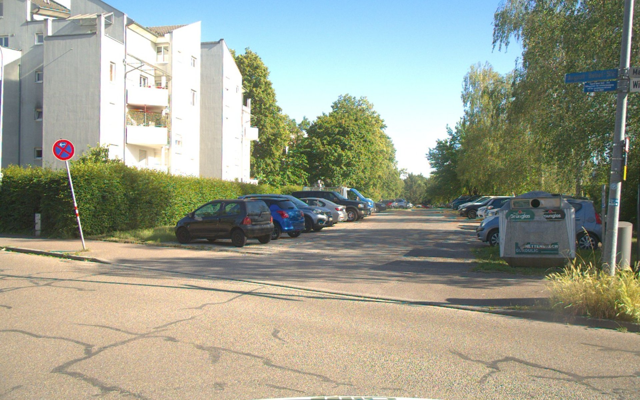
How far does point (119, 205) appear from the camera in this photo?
2200 cm

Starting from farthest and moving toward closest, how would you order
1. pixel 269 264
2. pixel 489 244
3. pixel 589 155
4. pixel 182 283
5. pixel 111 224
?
pixel 111 224 → pixel 589 155 → pixel 489 244 → pixel 269 264 → pixel 182 283

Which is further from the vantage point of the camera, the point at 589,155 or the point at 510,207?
the point at 589,155

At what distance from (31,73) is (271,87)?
36018 mm

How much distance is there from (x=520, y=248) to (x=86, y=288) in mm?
8626

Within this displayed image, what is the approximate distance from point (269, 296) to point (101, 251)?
8809 millimetres

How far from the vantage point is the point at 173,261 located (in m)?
14.0

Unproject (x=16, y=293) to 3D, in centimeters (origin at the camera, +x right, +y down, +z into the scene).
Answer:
(-522, 155, 910)

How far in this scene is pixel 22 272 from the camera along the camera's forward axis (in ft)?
38.7

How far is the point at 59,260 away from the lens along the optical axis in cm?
1395

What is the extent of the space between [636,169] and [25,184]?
79.7ft

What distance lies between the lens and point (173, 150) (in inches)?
1677

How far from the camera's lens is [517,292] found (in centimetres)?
921

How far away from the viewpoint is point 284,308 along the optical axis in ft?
26.5

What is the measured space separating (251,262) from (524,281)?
6458 millimetres

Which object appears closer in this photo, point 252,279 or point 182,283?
point 182,283

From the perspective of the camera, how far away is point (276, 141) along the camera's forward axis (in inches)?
2790

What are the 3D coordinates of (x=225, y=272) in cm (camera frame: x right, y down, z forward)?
(-225, 163, 1210)

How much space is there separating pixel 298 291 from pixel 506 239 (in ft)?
15.2

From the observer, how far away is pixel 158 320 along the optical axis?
280 inches

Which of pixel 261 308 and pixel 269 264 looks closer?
pixel 261 308

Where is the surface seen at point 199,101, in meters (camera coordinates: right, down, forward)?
(-11.01, -7.99, 47.26)

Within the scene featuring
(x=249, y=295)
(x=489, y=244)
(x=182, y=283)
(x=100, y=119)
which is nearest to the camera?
(x=249, y=295)
